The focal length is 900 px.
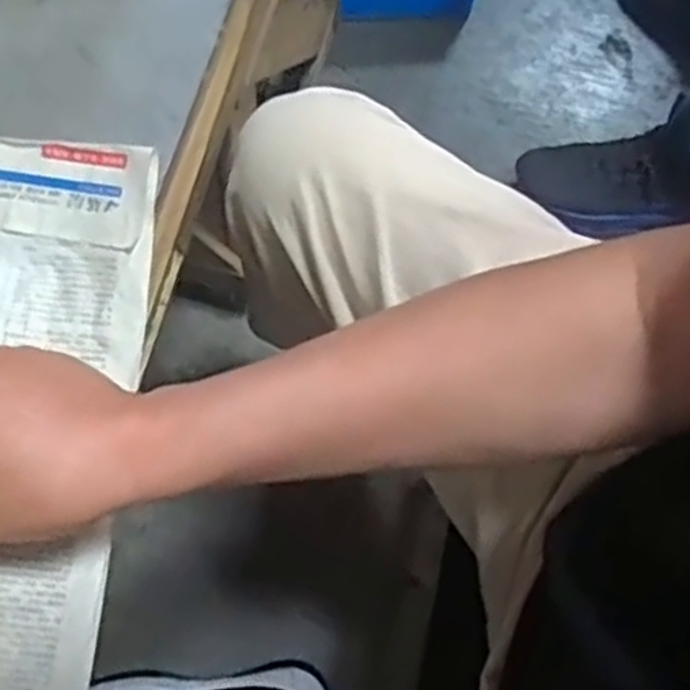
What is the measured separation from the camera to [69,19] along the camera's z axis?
55.6cm

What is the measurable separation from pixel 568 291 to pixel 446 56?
1.003 m

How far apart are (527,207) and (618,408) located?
0.186 metres

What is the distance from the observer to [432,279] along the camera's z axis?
0.513 meters

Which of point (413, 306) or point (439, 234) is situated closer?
point (413, 306)

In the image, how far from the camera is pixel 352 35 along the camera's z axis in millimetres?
1289

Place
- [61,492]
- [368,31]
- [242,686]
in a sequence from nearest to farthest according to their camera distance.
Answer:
[61,492], [242,686], [368,31]

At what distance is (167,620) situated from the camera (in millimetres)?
1076

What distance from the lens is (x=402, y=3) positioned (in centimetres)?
128.7

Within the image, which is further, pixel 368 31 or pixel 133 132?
pixel 368 31

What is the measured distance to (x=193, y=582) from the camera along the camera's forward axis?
1.078 m

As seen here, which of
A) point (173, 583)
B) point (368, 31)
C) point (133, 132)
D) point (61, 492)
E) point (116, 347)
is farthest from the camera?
point (368, 31)

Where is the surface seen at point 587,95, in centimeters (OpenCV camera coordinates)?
(35.1, -36.3, 130.1)

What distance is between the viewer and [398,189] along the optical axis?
50.3 centimetres

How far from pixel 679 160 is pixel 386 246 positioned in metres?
0.682

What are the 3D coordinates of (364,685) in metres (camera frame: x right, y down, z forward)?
(0.019, 0.373, 1.055)

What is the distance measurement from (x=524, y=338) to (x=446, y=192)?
144 mm

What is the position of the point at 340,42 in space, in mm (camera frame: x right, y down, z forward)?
(-6, -445, 1287)

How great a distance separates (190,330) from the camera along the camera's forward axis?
1.146 m

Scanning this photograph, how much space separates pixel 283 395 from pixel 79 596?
0.534 ft

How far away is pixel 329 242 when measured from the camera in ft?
1.709

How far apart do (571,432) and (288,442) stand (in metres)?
0.123

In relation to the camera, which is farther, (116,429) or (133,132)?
(133,132)
